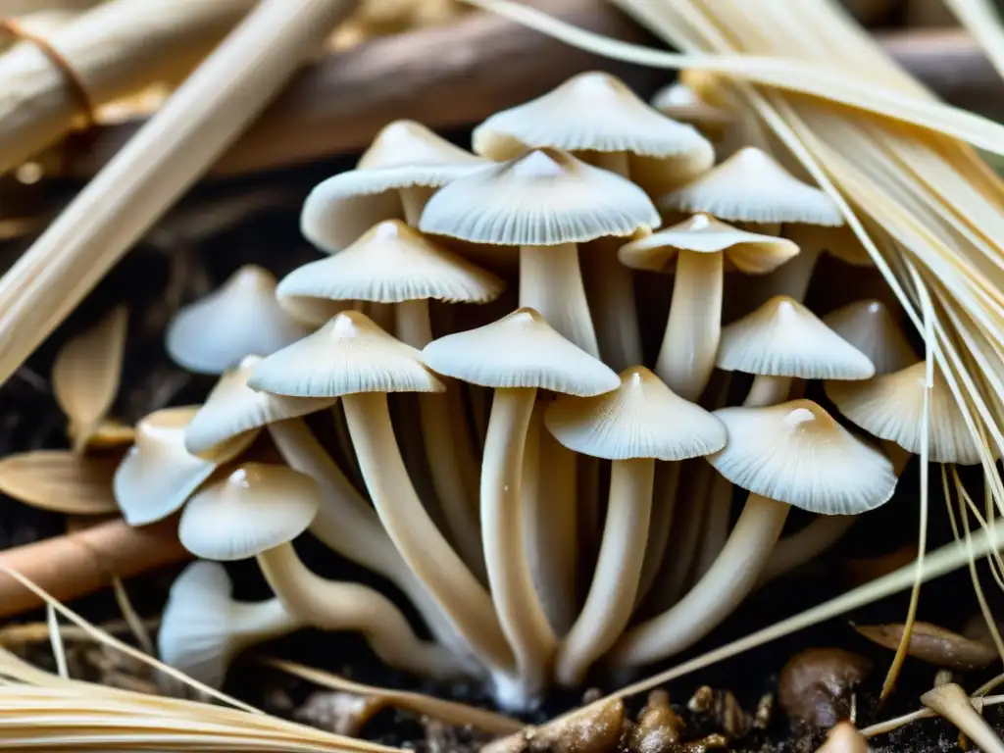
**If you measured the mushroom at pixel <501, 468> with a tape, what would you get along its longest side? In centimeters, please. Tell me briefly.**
Around 6.8 cm long.

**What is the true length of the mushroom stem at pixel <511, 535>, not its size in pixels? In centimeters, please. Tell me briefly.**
Roughly 5.6 cm at its longest.

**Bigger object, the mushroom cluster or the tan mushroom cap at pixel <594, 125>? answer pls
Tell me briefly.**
The mushroom cluster is the larger one.

